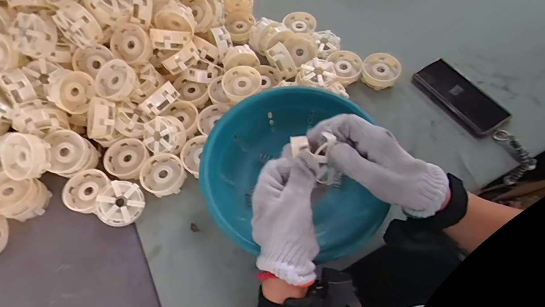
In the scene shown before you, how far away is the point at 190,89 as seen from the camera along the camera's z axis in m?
0.614

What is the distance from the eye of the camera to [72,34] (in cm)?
51.4

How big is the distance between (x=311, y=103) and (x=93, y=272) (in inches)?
16.62

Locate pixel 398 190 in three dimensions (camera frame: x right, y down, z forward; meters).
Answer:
(0.132, 0.039, 0.328)

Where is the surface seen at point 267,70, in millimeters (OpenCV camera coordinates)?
(-10, -165, 621)

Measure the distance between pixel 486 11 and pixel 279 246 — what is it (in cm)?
75.2

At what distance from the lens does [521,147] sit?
19.59 inches

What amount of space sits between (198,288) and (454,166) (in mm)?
445

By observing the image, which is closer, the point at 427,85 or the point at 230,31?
the point at 427,85

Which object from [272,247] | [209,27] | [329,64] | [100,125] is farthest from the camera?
[209,27]

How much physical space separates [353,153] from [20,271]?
1.676ft

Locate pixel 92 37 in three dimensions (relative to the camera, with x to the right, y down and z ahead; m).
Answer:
(-0.299, -0.193, 0.520)

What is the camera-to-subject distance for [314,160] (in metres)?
0.340

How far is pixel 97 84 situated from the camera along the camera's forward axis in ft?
1.798

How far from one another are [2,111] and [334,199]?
562 mm

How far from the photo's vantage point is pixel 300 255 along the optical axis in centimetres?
30.9

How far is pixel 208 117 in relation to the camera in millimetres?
583

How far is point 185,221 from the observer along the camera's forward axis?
0.496 metres

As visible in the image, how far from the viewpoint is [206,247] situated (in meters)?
0.475

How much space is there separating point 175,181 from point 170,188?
1.4cm

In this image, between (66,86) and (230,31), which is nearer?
(66,86)

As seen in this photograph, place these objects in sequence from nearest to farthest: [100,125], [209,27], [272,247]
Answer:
[272,247] < [100,125] < [209,27]

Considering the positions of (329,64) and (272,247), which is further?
(329,64)
